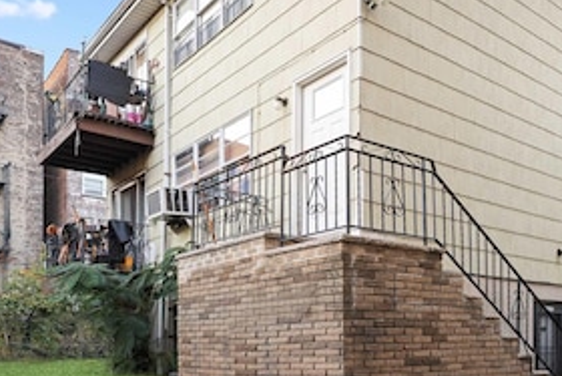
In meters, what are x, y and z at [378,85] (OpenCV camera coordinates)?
(1.12, -1.17, 9.12)

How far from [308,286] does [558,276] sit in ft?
20.1

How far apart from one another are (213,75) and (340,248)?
21.0 ft

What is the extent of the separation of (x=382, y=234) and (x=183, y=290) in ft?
8.19

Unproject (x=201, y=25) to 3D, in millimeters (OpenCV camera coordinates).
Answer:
(-1333, -2758, 13652)

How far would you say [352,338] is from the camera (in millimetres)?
7173

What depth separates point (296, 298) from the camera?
761 cm

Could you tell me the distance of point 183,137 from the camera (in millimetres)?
14240

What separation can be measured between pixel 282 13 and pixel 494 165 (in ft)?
11.7

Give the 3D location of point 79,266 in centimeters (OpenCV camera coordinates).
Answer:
(-319, 121, 1354)

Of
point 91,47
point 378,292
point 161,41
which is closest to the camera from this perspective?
point 378,292

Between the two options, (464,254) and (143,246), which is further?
(143,246)

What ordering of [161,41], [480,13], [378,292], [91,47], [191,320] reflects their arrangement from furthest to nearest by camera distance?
[91,47], [161,41], [480,13], [191,320], [378,292]

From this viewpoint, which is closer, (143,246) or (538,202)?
(538,202)

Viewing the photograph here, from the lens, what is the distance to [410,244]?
7.64 metres

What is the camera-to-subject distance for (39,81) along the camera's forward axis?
31379 mm

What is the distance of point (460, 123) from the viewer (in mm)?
10331

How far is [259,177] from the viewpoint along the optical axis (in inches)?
421

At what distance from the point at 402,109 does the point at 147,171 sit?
7.93 m

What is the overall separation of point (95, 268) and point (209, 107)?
320 centimetres

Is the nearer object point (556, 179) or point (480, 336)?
point (480, 336)

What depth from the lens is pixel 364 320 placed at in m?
7.26

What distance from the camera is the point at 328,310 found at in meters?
7.28
